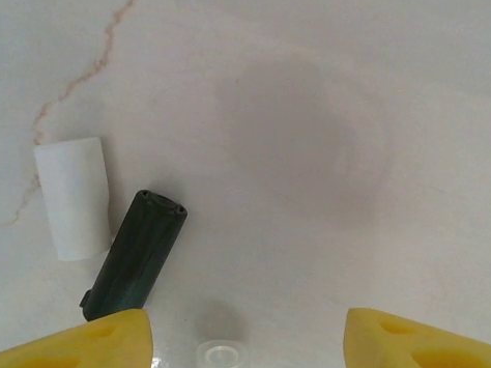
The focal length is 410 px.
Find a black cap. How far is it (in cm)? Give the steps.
Location: (137, 254)
Opposite edges: (110, 250), (157, 274)
Size in pixels = sqrt((157 - 110)^2 + (274 - 250)^2) = 53 px
Real size: about 1.4 cm
Distance from the camera = focal length * real size / size in pixels = 410 * 1.4 / 53 = 10.8 cm
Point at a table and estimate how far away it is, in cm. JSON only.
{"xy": [344, 54], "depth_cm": 10.7}
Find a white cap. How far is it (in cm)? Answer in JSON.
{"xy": [71, 196], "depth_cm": 10.5}
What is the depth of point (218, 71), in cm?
10.9
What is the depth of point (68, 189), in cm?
10.4
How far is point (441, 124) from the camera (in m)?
0.108
